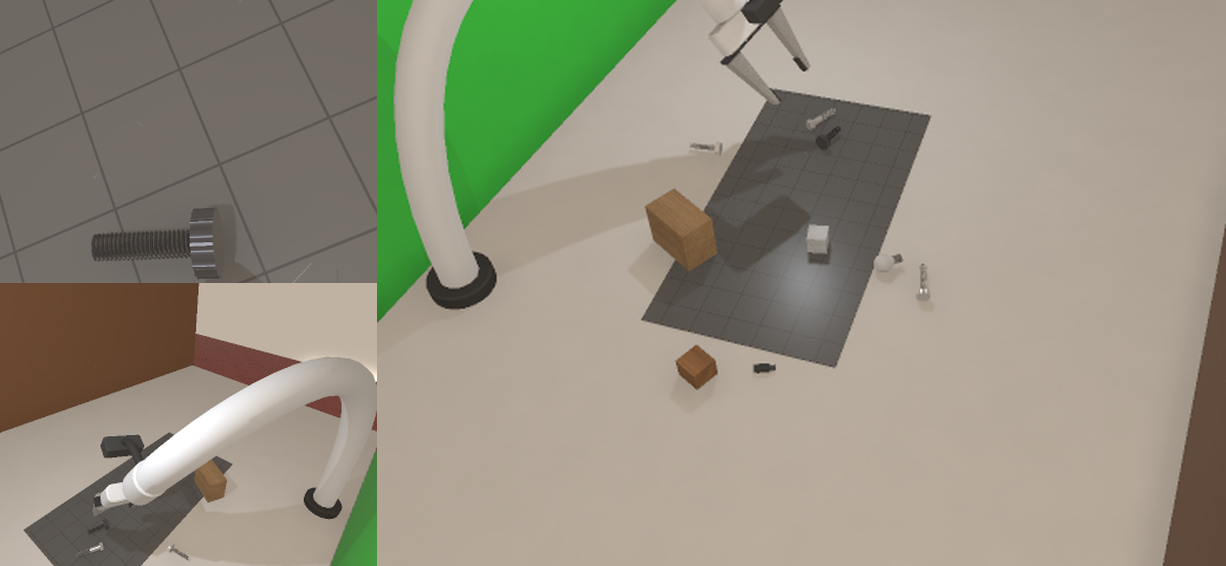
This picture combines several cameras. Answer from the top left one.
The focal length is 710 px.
Q1. Depth reading at the bolt near (170,245) in mm? Roughly is fine. Return JSON.
A1. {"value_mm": 241}

Q2. What distance is the spot at (184,58) from the camera at in mm? Roughly is fine. Return JSON.
A2. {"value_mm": 280}

Q3. how far is the spot at (167,194) from the bolt near (170,245) in real life
(in mm) Roughly is fine. Return JSON.
A3. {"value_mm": 27}

